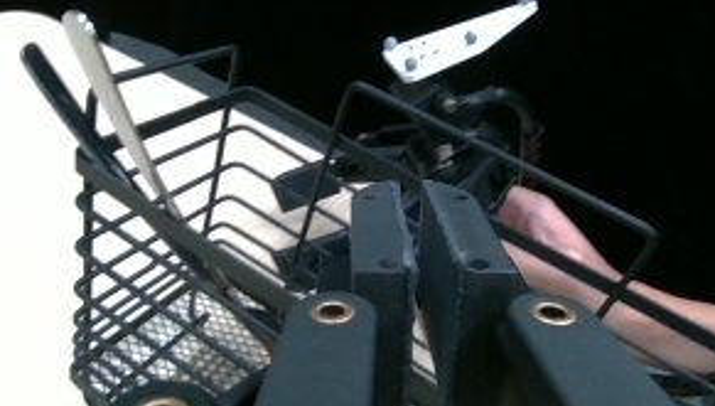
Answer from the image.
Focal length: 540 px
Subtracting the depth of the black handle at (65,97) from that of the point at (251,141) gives 29cm.
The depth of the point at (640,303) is 17cm.
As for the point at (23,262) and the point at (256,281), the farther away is the point at (23,262).
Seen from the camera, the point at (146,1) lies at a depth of 155cm.
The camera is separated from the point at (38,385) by 23cm.
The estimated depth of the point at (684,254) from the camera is 112cm.
